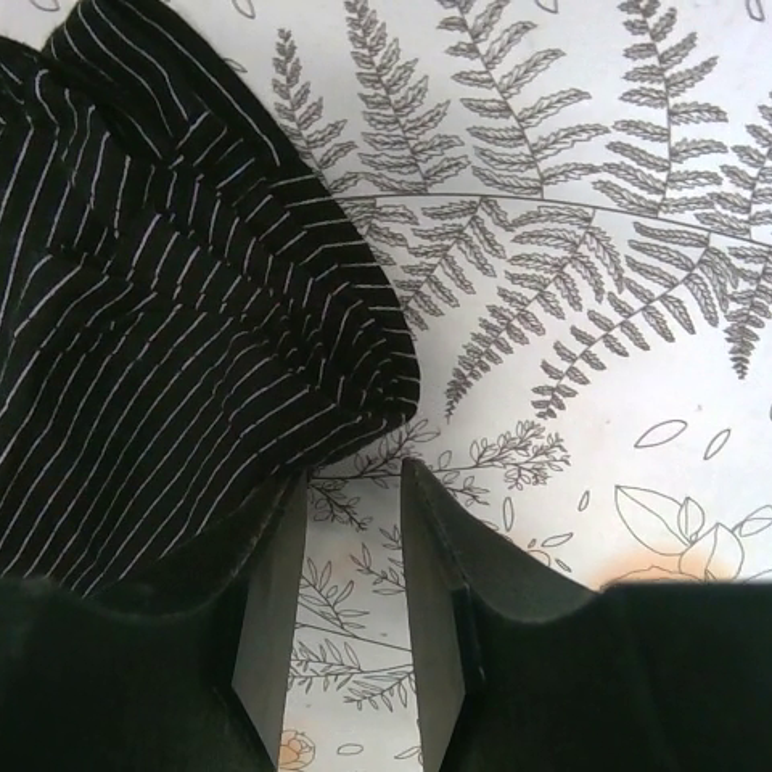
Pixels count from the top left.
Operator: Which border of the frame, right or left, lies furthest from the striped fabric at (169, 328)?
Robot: right
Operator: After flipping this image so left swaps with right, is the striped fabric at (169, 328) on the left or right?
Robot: right
